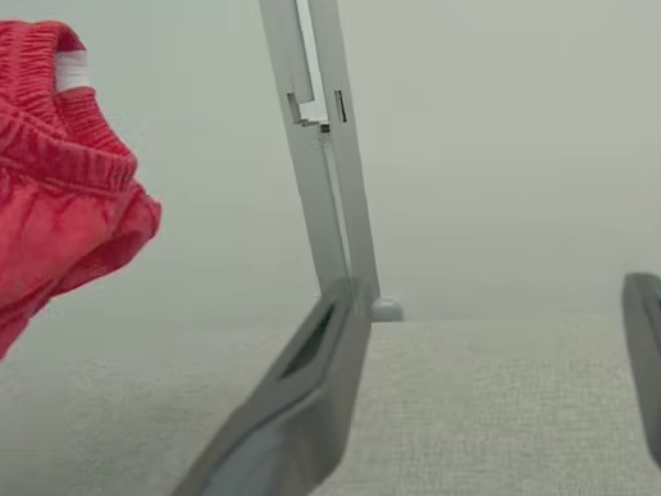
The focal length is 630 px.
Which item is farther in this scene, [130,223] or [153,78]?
[153,78]

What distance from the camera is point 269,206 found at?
0.802 meters

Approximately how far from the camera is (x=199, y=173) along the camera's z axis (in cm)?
80.7

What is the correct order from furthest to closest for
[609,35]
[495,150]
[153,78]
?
[153,78] → [495,150] → [609,35]

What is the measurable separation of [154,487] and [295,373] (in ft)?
0.960

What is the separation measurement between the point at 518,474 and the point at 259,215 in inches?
22.02

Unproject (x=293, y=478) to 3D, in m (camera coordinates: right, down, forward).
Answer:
(-0.004, 0.029, 0.082)

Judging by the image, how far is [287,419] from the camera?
0.274 ft

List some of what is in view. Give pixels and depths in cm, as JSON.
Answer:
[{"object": "slanted metal post", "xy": [300, 41], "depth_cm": 71.7}]

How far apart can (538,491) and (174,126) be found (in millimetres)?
627

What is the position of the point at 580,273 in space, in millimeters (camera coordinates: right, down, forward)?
(301, 32, 728)

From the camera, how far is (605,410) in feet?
1.082

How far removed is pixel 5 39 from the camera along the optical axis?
0.952ft

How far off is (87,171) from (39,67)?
0.162 feet

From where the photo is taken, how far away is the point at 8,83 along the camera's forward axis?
0.284 m

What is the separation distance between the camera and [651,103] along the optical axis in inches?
24.74

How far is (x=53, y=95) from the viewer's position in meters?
0.292

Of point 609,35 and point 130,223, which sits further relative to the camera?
point 609,35
